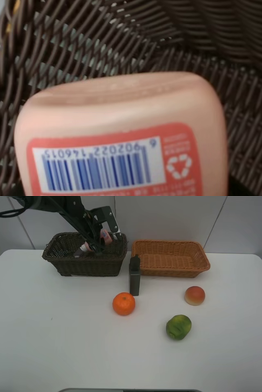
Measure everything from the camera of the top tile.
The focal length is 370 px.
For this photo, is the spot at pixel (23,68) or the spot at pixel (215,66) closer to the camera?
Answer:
the spot at pixel (23,68)
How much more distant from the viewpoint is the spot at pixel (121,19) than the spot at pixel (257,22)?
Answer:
approx. 4.7 centimetres
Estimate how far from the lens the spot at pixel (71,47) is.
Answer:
approx. 20.4 centimetres
